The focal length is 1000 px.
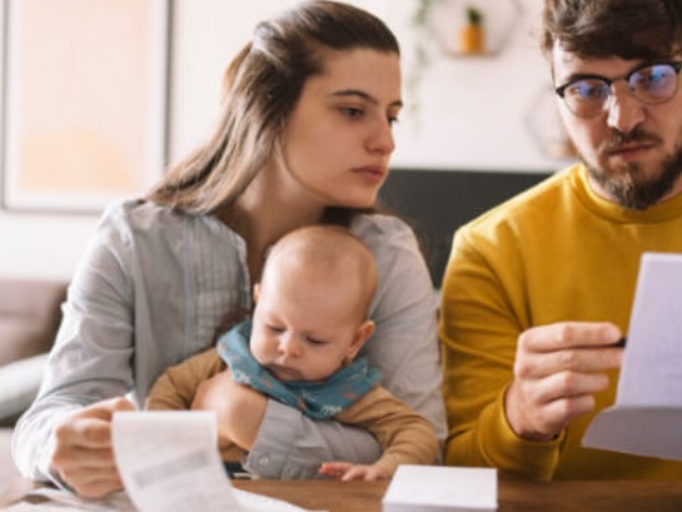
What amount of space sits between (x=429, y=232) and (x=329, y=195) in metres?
1.46

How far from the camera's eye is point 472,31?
357cm

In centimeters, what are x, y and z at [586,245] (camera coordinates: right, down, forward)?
(39, -2, 156)

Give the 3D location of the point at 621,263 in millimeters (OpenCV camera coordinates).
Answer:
(436, 12, 1544)

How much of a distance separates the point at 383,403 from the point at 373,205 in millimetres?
382

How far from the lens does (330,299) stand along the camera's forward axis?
1.39 metres

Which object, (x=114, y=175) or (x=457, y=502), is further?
(x=114, y=175)

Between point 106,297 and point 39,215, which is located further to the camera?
point 39,215

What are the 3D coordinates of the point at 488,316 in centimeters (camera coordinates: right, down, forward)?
(23, 10, 159)

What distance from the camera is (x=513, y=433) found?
1275 millimetres

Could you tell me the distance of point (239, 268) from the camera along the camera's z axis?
1550 millimetres

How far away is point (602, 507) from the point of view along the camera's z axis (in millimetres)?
1049

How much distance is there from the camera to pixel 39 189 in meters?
4.41

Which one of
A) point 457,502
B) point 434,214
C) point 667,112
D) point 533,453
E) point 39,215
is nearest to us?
point 457,502

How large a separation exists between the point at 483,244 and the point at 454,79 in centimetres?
216

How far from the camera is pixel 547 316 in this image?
1.56 m

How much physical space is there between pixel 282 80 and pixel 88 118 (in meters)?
2.98

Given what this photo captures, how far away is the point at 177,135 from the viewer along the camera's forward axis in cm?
427

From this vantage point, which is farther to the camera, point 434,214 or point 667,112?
point 434,214

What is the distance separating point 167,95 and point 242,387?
3.02 metres

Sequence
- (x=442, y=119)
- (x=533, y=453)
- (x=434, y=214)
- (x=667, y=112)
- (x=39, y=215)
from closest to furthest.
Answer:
1. (x=533, y=453)
2. (x=667, y=112)
3. (x=434, y=214)
4. (x=442, y=119)
5. (x=39, y=215)

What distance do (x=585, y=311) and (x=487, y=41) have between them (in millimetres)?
2296

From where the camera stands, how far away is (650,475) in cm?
145
